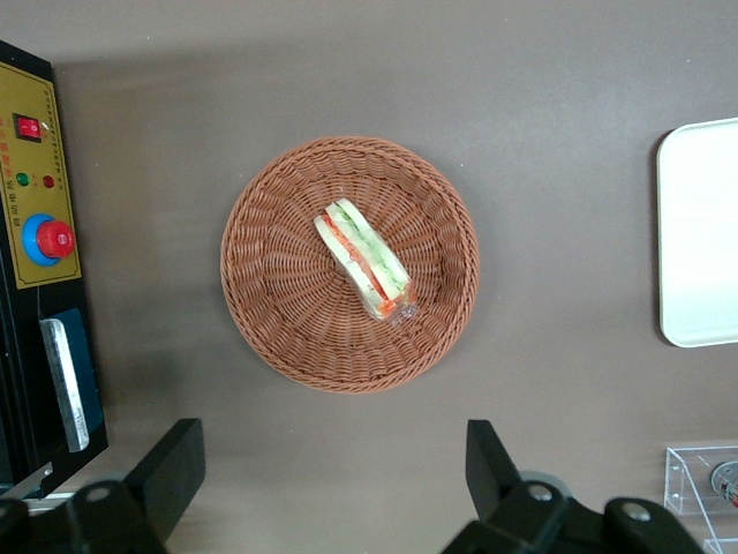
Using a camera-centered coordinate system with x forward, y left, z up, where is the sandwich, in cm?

(46.8, -1.2, 0.0)

